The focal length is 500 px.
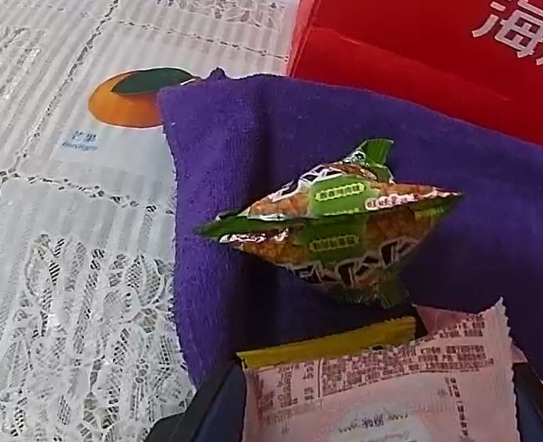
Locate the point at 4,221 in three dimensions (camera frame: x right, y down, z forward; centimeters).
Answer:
(-10.7, -0.1, 17.7)

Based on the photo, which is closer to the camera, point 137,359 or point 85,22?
point 137,359

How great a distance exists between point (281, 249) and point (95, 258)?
0.259 feet

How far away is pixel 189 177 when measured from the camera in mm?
177

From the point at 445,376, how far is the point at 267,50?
0.217 m

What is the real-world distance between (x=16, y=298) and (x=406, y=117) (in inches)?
6.82

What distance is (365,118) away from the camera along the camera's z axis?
0.203 metres

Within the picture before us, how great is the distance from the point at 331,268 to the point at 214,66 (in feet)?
0.498

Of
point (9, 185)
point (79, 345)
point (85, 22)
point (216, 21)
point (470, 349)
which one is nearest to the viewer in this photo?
point (470, 349)

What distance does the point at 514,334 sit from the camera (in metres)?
0.193

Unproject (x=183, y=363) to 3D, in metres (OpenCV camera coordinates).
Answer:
(-0.031, 0.048, 0.164)

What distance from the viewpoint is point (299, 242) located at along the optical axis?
13.9 centimetres

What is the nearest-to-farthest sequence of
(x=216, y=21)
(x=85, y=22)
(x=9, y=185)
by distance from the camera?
(x=9, y=185) → (x=85, y=22) → (x=216, y=21)

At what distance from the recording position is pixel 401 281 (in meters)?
0.185

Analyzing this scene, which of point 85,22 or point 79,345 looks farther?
point 85,22

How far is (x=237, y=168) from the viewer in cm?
17.2

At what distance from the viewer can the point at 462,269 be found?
8.06 inches

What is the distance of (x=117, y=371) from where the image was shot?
0.516ft

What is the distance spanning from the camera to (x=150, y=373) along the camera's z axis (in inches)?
6.28

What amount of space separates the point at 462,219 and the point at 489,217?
1.7 cm

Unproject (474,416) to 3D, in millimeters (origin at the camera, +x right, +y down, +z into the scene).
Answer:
(46, 45, 101)

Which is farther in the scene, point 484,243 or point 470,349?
point 484,243

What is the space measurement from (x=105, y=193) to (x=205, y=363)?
0.096 meters
